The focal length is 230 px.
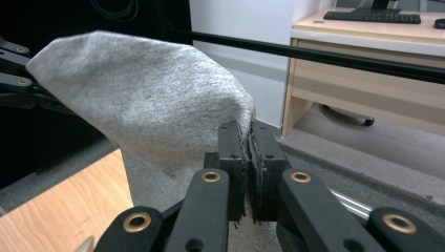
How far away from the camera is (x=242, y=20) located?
1331mm

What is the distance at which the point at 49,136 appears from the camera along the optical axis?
1.366m

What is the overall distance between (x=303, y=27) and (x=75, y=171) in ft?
5.174

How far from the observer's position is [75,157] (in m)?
1.538

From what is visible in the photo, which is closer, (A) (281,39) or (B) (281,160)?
(B) (281,160)

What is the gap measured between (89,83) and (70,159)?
1687mm

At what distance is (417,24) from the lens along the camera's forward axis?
3.431 ft

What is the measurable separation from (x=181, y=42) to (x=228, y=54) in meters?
0.328

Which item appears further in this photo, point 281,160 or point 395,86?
point 395,86

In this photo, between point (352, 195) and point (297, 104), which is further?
point (297, 104)

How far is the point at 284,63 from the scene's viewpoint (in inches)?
51.64

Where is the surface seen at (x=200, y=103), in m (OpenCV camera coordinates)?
(-0.010, -0.010, 0.106)

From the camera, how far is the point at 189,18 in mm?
1318

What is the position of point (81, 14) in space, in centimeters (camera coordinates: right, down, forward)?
(-72.6, -57.1, 116.7)

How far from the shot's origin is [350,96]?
1.196 meters

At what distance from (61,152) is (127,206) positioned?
129.5 cm

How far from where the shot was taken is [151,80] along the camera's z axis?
0.384 feet
